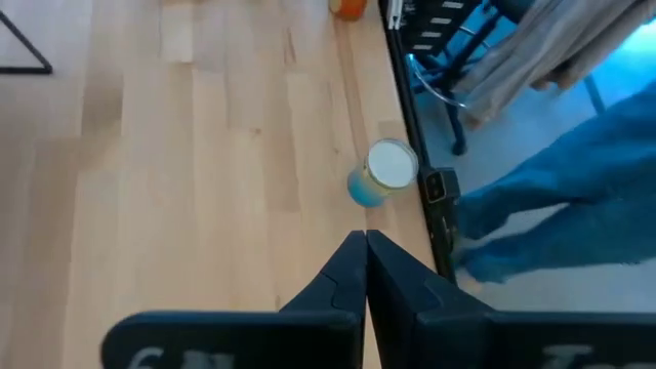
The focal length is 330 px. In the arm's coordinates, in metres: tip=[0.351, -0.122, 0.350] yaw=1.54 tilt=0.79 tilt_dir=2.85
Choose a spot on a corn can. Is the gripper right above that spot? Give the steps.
Corn can: pixel (383, 174)
Going straight down, the gripper lands at: (270, 309)
Offset right in the picture ~ 0.117 m
Offset up in the picture ~ 0.152 m
Picture right, in the arm's axes = (cos(yaw), sin(yaw)) = (cos(1.54), sin(1.54)) = (0.031, 1.000)
Picture up, in the arm's axes = (-sin(yaw), cos(yaw)) = (-1.000, 0.031)
Move = offset right * picture right + offset up * picture up = 0.117 * (0.031, 1.000) + 0.152 * (-1.000, 0.031) = (-0.148, 0.122) m
New position = tip + move = (0.351, -0.122) + (-0.148, 0.122) = (0.203, 0.000) m
Length of the move = sqrt((-0.148)**2 + 0.122**2) = 0.192 m
Lined up (within 0.02 m)? 0.192 >= 0.02, so no
